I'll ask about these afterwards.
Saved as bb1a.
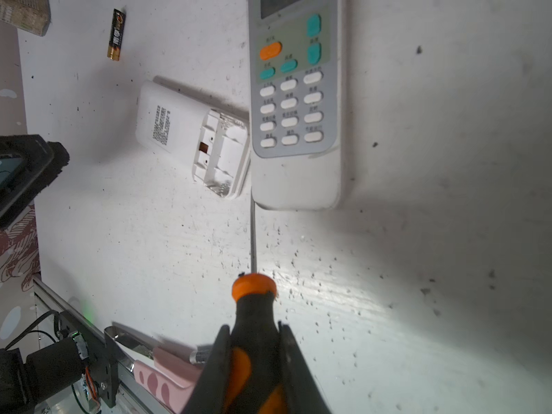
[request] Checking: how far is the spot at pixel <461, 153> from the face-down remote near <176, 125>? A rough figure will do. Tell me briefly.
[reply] Roughly 172 mm in a straight line.
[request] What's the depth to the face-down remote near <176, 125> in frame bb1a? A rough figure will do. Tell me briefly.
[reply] About 171 mm.
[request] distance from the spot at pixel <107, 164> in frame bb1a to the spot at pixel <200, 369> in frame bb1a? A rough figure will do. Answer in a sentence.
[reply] That's roughly 240 mm.
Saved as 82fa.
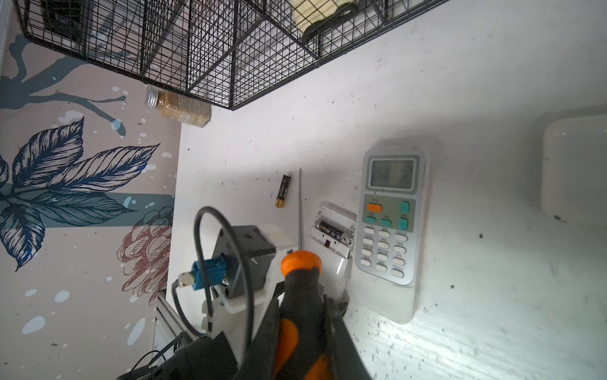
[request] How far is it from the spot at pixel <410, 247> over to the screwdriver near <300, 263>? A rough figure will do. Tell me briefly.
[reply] Roughly 113 mm in a straight line.
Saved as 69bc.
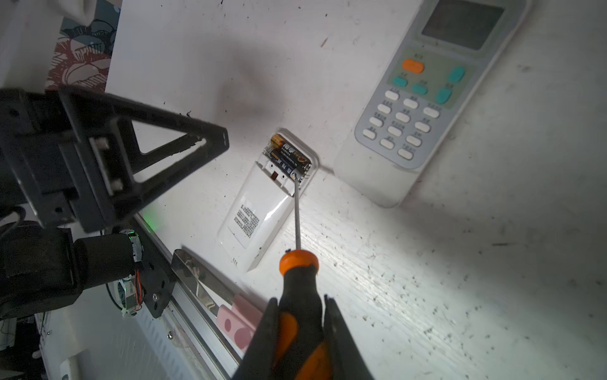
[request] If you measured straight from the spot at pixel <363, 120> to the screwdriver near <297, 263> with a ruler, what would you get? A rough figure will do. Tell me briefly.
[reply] Best guess: 105 mm.
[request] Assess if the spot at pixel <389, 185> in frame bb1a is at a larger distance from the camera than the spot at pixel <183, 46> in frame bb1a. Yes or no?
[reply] no
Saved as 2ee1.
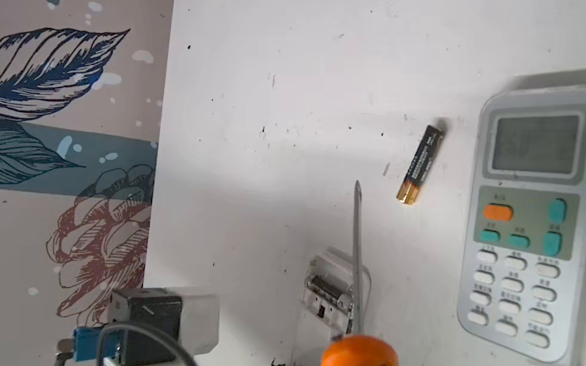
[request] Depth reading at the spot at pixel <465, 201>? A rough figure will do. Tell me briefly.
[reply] Roughly 198 mm from the viewpoint.
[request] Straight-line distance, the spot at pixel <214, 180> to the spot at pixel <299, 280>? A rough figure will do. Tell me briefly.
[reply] roughly 178 mm
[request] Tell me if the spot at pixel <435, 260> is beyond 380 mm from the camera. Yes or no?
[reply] no
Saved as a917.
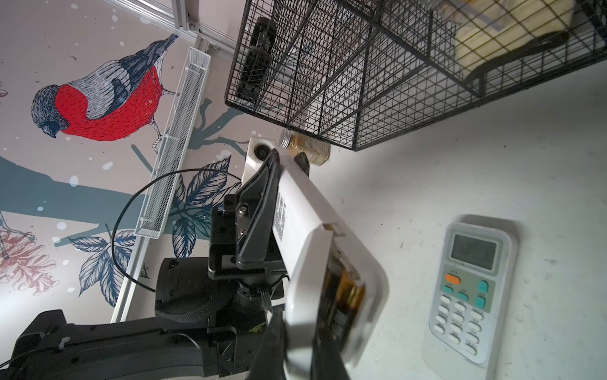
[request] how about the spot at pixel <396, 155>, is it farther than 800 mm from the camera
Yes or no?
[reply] no
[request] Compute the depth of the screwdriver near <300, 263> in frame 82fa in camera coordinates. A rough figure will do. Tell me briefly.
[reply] Depth: 95 mm.
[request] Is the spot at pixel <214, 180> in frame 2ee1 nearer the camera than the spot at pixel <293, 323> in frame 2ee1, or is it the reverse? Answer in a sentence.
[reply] The spot at pixel <293, 323> in frame 2ee1 is the nearer one.
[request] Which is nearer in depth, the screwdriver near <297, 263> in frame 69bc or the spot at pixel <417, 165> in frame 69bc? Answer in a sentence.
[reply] The screwdriver near <297, 263> in frame 69bc is nearer.
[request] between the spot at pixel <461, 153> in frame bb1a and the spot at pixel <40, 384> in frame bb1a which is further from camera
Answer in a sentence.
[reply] The spot at pixel <40, 384> in frame bb1a is further away.
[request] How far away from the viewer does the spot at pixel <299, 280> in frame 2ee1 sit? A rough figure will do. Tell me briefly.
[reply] 311 mm or so.
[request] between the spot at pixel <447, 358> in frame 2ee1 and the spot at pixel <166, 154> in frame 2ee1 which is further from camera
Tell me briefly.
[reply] The spot at pixel <166, 154> in frame 2ee1, I'd say.
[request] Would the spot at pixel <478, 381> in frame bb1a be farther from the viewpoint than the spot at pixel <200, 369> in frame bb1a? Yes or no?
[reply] no
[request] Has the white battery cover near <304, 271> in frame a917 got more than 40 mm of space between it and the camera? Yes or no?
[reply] yes
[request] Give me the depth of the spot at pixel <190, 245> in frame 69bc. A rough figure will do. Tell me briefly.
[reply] Estimated at 272 mm.
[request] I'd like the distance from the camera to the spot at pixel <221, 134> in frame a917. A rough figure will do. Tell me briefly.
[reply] Around 684 mm.
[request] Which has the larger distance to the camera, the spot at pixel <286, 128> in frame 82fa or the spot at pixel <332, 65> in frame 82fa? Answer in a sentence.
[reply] The spot at pixel <286, 128> in frame 82fa, it's more distant.
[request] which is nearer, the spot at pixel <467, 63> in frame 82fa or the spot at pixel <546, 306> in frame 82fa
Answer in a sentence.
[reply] That's the spot at pixel <546, 306> in frame 82fa.
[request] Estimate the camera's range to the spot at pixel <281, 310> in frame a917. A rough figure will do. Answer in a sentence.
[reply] It's about 89 mm away.
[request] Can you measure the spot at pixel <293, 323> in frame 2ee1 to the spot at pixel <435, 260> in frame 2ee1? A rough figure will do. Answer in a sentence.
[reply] It's about 143 mm.
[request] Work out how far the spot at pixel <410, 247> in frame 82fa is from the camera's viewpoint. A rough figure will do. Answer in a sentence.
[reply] I'd estimate 168 mm.
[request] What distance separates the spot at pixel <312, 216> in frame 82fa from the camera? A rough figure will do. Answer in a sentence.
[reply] It's roughly 255 mm from the lens.
